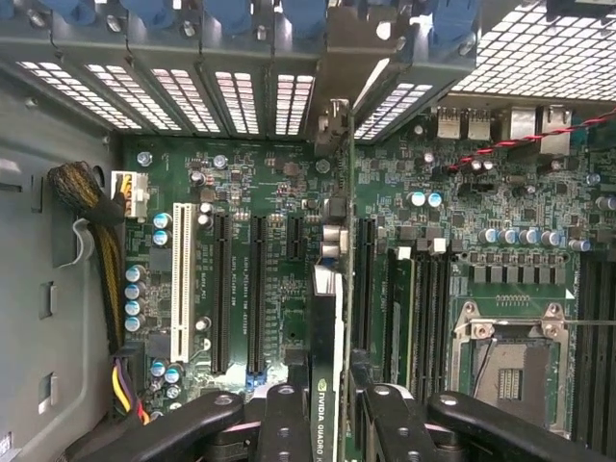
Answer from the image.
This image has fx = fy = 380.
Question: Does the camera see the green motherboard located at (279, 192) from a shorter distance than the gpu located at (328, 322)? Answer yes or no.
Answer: no

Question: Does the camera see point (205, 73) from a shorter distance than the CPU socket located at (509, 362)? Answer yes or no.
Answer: yes

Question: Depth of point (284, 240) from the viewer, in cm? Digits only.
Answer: 21.8

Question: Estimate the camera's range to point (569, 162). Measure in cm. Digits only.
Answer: 23.2

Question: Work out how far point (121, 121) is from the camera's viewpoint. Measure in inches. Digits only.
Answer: 7.2

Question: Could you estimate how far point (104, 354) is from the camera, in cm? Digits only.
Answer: 20.3

